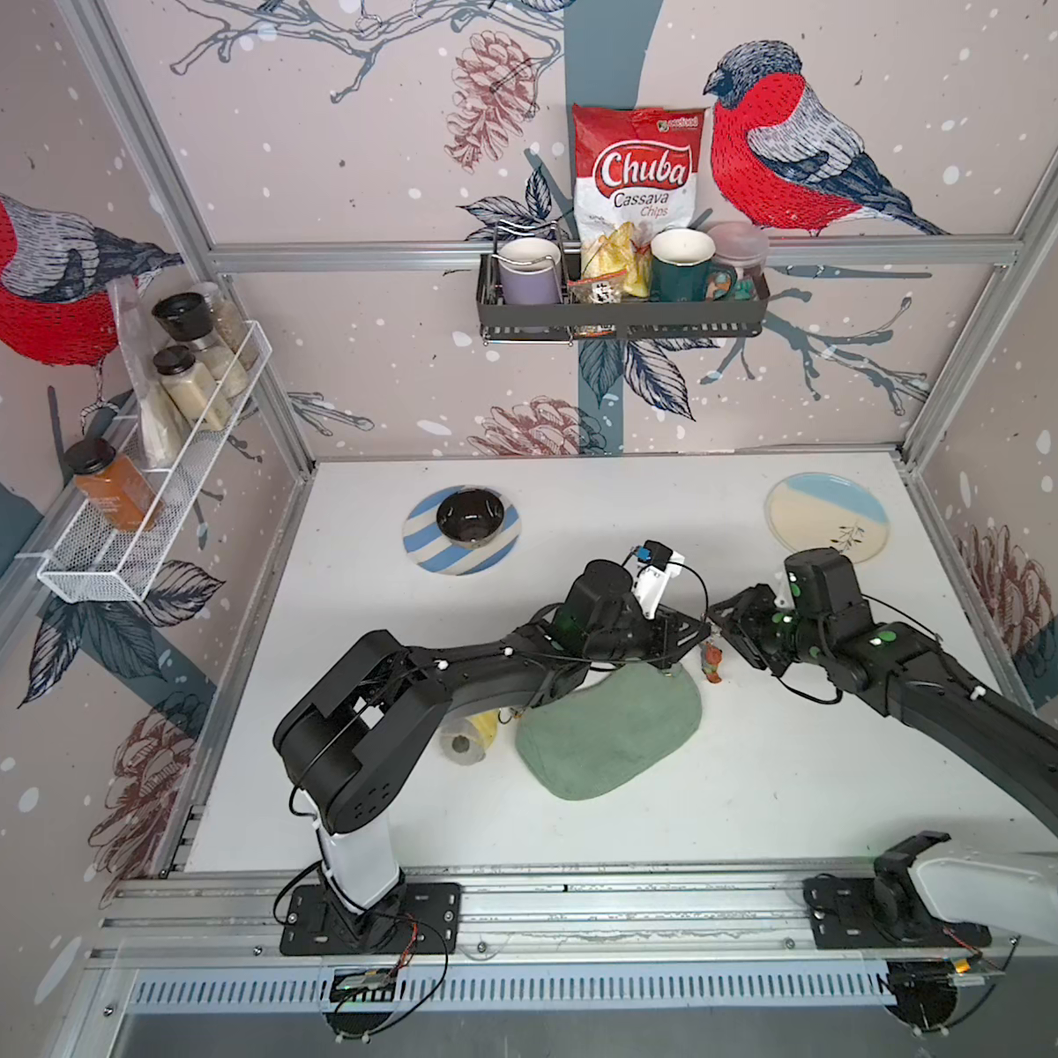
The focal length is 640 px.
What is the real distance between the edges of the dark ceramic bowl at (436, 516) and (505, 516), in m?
0.116
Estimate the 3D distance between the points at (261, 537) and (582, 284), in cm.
73.0
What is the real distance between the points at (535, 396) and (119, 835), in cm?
88.3
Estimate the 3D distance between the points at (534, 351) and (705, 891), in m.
0.851
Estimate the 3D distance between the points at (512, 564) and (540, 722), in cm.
29.9
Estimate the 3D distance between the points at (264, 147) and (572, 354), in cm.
54.1
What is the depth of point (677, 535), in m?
1.110
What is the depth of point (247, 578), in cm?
111.9
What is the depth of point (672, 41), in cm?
78.3
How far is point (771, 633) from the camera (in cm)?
73.1
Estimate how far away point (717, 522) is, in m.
1.131
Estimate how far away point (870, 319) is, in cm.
109.8
